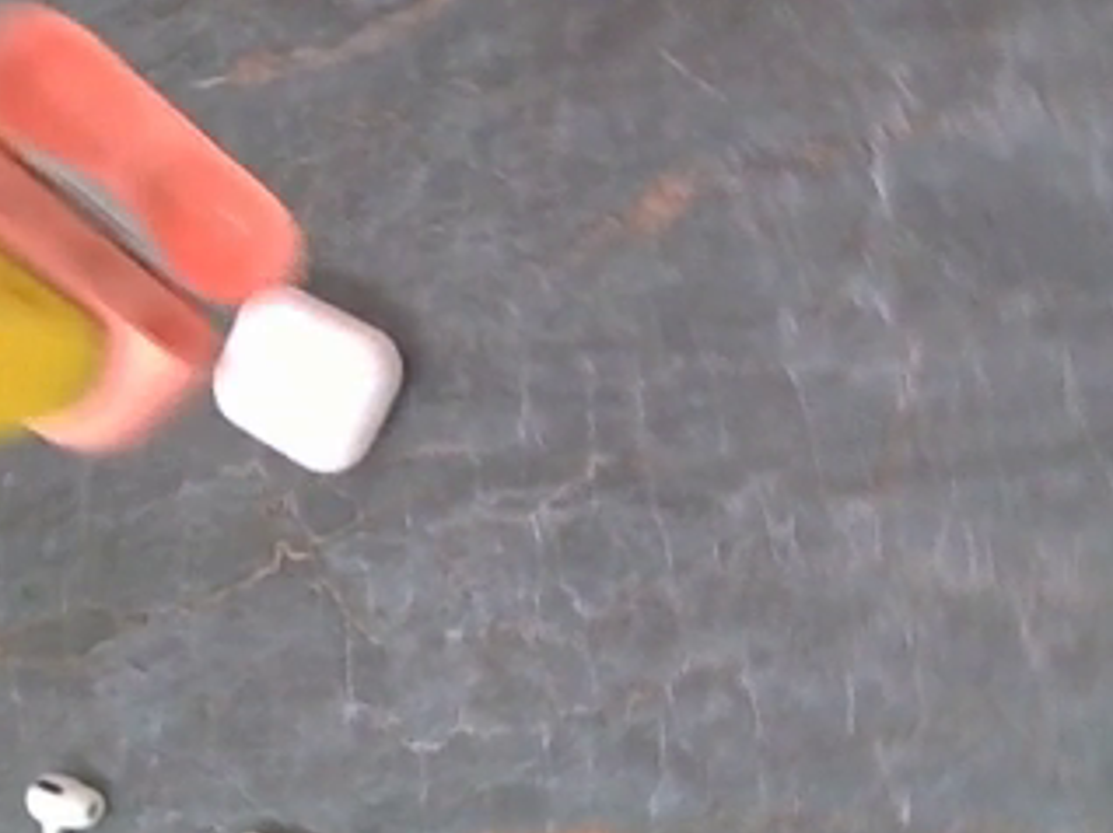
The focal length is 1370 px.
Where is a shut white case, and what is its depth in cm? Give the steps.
Location: (309, 379)
Edge pixels: (270, 446), (340, 313)
Size in the image = √((340 - 270)² + (446 - 313)²) = 150 px
True size ≈ 4.3 cm
Distance = focal length × true size / size in the image = 1370 × 4.3 / 150 = 39.3 cm
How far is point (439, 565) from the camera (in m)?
0.381
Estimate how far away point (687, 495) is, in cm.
35.3
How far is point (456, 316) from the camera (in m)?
0.396
